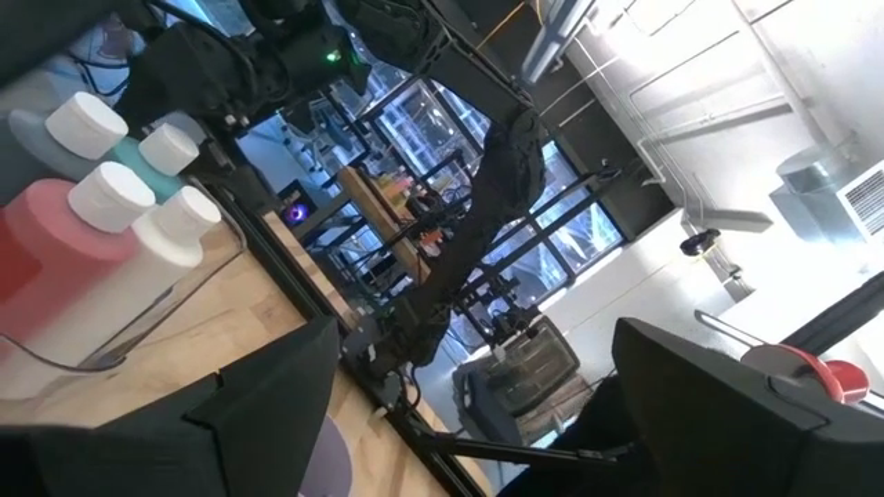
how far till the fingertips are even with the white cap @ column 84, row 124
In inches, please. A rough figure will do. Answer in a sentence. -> Measured along the approach axis, the fingertips are short of the white cap @ column 84, row 124 by 5 in.
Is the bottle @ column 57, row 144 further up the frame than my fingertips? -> Yes.
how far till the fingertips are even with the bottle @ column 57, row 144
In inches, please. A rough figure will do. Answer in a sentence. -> Measured along the approach axis, the fingertips are short of the bottle @ column 57, row 144 by 5 in.
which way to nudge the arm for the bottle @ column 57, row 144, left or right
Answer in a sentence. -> Aligning the TCP with the bottle @ column 57, row 144 requires a shift to the left.
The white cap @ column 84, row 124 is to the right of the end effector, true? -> no
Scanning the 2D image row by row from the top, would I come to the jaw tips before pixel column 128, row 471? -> Yes.
